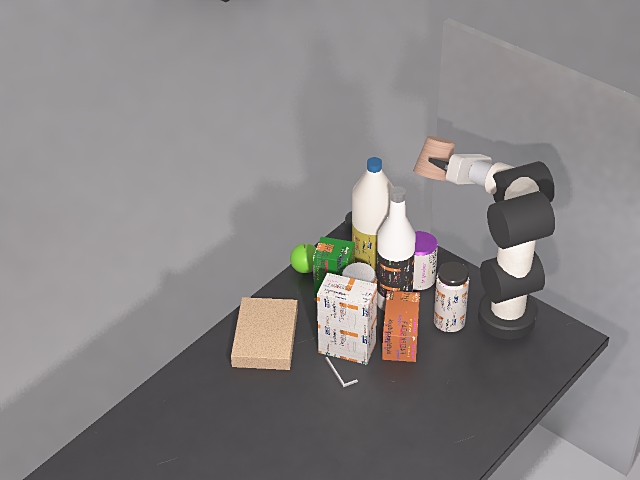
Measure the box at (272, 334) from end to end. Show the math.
True span: about 11.6 cm
Opposite edges: (236, 329), (293, 337)
Span in the image = sqrt((293 - 236)^2 + (337 - 329)^2) = 58 px
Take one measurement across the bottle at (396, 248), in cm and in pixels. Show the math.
True span: about 7.4 cm
Opposite edges: (377, 247), (414, 249)
Span in the image = sqrt((414 - 377)^2 + (249 - 247)^2) = 37 px
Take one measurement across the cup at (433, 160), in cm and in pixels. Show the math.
True span: about 8.9 cm
Opposite edges: (429, 177), (439, 137)
Span in the image = sqrt((439 - 429)^2 + (177 - 137)^2) = 41 px
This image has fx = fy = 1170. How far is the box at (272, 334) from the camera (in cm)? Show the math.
Depth = focal length * true span / span in the image = 1170 * 11.6 / 58 = 234.0 cm
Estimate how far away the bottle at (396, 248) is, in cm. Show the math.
Depth = focal length * true span / span in the image = 1170 * 7.4 / 37 = 234.0 cm
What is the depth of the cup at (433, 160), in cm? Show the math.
Depth = focal length * true span / span in the image = 1170 * 8.9 / 41 = 254.0 cm
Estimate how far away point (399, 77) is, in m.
4.418
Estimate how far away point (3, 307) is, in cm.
356.0
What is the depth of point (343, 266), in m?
2.381
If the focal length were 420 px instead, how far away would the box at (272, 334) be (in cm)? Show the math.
Depth = focal length * true span / span in the image = 420 * 11.6 / 58 = 84.0 cm
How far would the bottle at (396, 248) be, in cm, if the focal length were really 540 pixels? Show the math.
Depth = focal length * true span / span in the image = 540 * 7.4 / 37 = 108.0 cm
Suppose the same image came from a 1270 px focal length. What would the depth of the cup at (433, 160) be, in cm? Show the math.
Depth = focal length * true span / span in the image = 1270 * 8.9 / 41 = 275.7 cm
